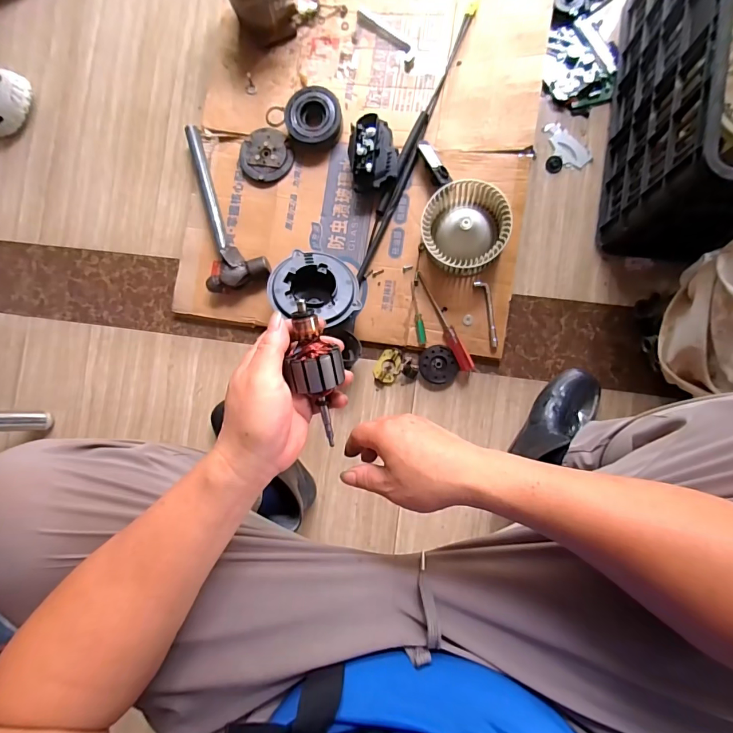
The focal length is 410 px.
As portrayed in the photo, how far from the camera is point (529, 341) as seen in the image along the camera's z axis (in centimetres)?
74.3

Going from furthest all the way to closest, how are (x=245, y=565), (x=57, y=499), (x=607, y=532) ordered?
(x=245, y=565) > (x=57, y=499) > (x=607, y=532)

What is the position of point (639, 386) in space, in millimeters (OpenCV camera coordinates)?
(481, 36, 717)

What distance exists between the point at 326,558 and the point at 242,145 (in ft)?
2.492

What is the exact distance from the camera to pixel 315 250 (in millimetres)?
771

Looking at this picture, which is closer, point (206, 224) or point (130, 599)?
point (130, 599)

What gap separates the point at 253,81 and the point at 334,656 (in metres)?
0.954

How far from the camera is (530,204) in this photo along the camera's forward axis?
748mm

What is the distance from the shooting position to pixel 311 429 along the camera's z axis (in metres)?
0.781

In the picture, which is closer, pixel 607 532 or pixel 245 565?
pixel 607 532

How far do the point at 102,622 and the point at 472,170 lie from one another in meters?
0.787

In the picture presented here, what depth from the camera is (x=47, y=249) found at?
0.866 meters

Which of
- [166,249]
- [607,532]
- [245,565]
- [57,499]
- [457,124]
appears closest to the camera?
[607,532]

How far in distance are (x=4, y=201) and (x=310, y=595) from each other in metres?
1.071

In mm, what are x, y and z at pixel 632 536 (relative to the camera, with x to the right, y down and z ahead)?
(168, 107, 256)

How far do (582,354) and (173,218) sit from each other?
2.746 feet

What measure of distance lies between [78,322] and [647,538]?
0.984 meters

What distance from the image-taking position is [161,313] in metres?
0.815

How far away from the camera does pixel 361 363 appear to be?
76.4 cm

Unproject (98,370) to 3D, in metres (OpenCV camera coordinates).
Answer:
(-0.547, 0.009, 0.829)

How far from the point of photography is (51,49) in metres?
0.879

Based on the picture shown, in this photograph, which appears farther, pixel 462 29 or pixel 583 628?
pixel 462 29

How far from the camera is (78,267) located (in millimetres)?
854
